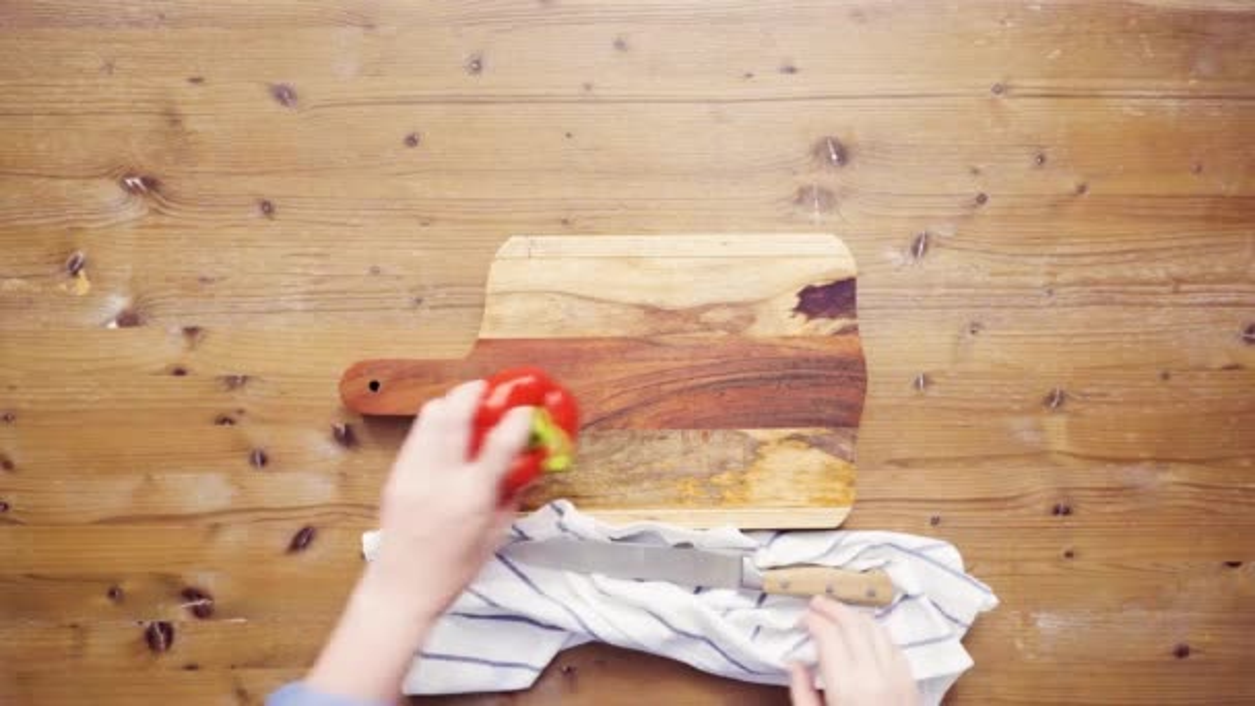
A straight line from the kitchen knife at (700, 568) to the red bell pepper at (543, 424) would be 201 millimetres long.
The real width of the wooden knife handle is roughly 24 millimetres.
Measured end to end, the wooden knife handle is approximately 108 millimetres.
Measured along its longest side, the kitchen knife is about 322 millimetres.
